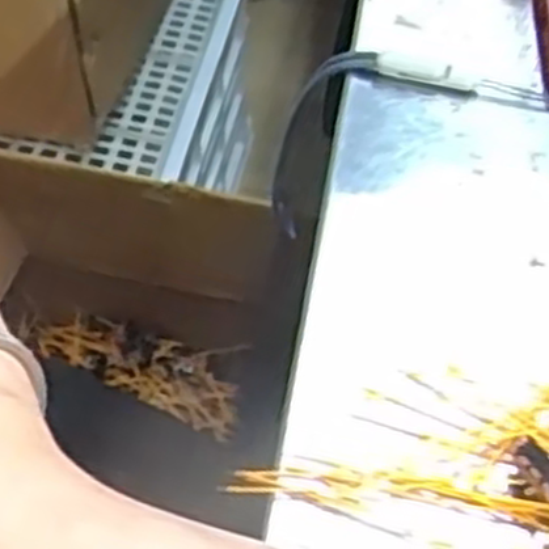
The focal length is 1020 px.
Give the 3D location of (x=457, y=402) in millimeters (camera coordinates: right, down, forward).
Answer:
(51, 36, 300)

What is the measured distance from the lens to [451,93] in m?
0.376

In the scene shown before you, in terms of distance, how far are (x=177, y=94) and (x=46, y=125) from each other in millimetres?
142

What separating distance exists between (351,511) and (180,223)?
56.2 centimetres

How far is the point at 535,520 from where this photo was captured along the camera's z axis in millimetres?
276

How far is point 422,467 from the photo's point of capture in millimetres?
290

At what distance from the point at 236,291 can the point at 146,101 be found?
225 mm

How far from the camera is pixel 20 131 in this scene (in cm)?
91.1

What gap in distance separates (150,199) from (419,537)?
0.569m

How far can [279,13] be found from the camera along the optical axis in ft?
4.803

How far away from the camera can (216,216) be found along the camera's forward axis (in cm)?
81.6

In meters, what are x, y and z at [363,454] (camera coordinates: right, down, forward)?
(0.024, 0.049, 0.293)

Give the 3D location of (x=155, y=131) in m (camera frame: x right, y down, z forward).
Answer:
(-0.112, -0.134, 0.946)

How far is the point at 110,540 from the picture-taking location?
20.5cm

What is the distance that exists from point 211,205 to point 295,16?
0.720m

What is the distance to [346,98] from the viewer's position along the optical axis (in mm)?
387

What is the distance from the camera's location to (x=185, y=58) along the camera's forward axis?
1008 mm
